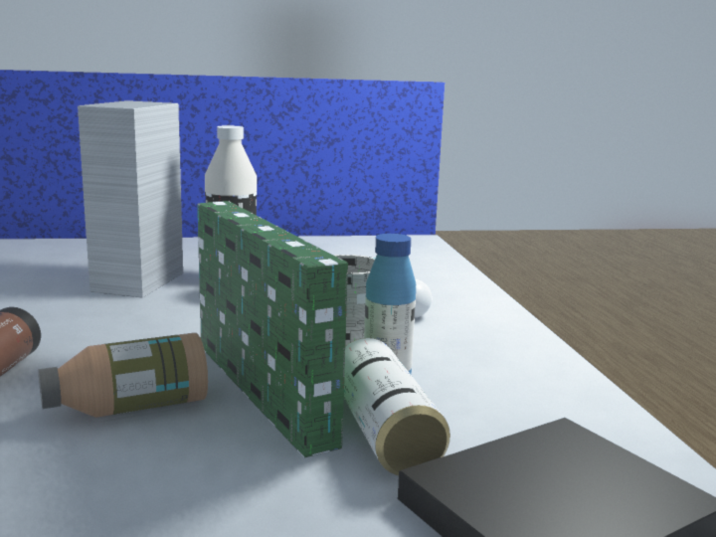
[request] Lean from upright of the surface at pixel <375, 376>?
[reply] 65°
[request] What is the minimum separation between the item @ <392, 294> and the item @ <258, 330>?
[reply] 7 cm
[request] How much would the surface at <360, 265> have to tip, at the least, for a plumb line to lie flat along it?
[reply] 1°
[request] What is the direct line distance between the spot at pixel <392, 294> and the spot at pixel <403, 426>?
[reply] 15 cm
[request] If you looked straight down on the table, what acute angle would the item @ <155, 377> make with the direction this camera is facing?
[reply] 64°
